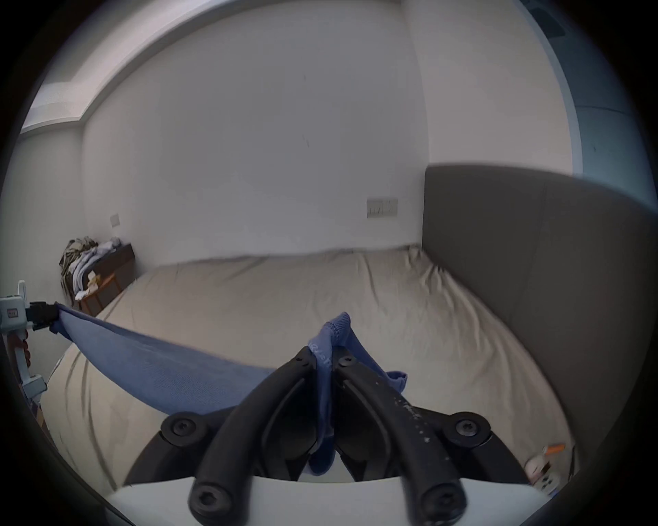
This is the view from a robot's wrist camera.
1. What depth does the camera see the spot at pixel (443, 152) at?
Looks like 759 mm.
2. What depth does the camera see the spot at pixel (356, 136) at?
Looks like 873 mm.
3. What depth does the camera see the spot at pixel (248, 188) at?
Looks like 977 mm.
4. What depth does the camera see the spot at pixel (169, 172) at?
Looks like 890 mm.
